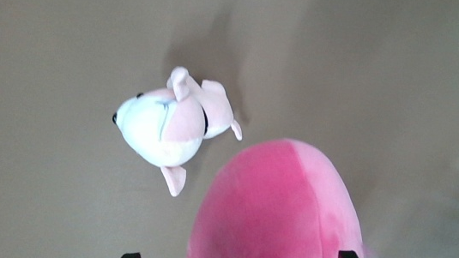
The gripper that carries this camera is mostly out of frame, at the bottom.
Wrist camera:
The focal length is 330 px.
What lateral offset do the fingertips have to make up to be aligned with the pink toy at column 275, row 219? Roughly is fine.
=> right 2cm
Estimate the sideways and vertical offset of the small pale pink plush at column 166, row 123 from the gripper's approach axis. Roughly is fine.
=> left 10cm, then up 5cm
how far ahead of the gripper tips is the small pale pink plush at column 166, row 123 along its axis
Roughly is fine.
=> 25cm
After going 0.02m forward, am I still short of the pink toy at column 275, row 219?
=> yes
